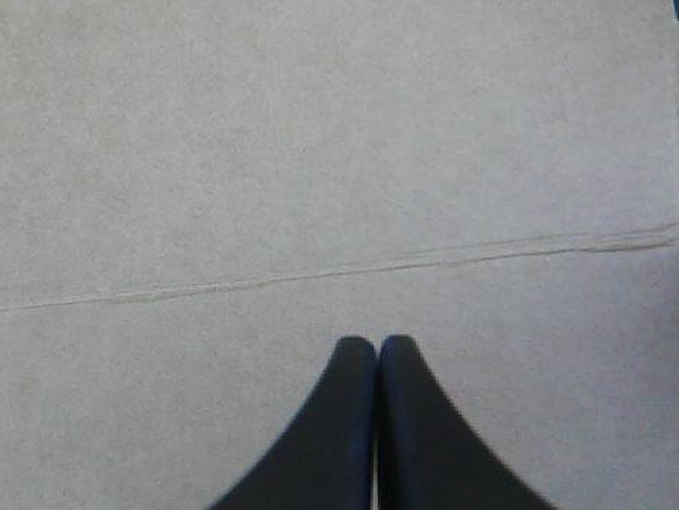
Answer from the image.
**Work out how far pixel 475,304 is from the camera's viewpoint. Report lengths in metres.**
The camera is 0.193 metres from pixel 475,304.

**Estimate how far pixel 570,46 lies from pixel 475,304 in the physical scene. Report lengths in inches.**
That's roughly 3.1 inches.

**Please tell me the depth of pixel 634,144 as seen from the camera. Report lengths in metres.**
Roughly 0.189 metres.

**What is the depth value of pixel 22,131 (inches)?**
Maybe 9.4 inches.

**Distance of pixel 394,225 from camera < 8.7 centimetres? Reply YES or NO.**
NO

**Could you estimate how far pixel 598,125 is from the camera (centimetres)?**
19.1 centimetres or so.

